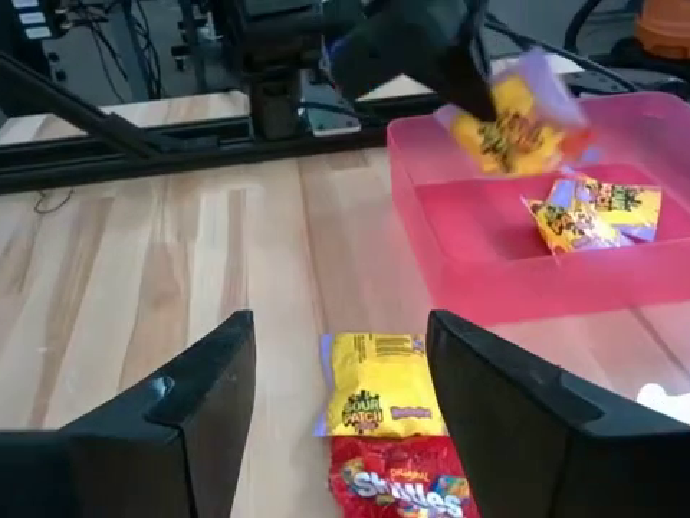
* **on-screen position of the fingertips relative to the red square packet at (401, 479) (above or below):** Above.
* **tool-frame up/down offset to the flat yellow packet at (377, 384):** 0.11m down.
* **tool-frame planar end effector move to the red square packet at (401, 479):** 0.04m to the right, 0.13m down.
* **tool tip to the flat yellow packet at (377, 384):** 0.17m.
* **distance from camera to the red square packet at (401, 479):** 0.23m.
